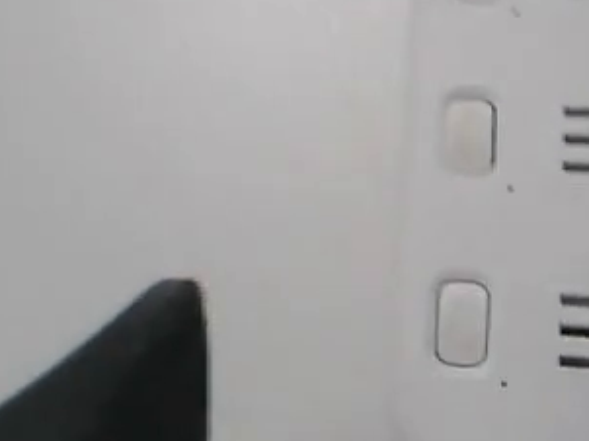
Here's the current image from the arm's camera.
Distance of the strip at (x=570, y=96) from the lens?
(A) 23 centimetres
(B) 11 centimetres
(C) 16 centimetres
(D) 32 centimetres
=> (A)
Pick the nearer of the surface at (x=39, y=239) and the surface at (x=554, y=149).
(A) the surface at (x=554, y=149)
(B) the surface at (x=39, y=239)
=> (A)
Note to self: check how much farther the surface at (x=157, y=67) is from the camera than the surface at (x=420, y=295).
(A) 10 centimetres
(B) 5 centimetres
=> (B)
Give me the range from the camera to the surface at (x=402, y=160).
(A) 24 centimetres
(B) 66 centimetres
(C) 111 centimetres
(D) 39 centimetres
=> (A)
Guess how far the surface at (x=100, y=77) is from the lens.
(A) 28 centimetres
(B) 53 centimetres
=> (A)
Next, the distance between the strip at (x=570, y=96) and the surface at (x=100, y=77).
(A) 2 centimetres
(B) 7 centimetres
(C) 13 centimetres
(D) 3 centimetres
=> (C)
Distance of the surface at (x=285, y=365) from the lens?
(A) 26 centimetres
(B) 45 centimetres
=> (A)
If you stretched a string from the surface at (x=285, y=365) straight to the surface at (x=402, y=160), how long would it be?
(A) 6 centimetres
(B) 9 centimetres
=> (A)
